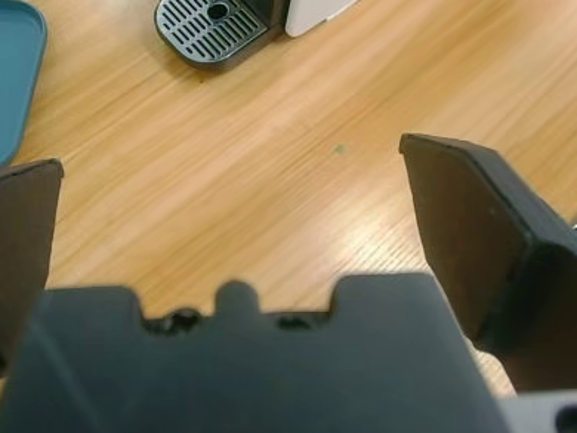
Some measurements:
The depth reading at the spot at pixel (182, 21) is 0.359 metres.
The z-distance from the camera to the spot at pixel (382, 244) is 0.360 metres.
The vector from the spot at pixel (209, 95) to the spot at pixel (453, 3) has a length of 0.255 metres.
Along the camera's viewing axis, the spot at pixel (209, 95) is 0.374 metres out.
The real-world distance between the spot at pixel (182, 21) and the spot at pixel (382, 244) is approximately 0.249 metres.
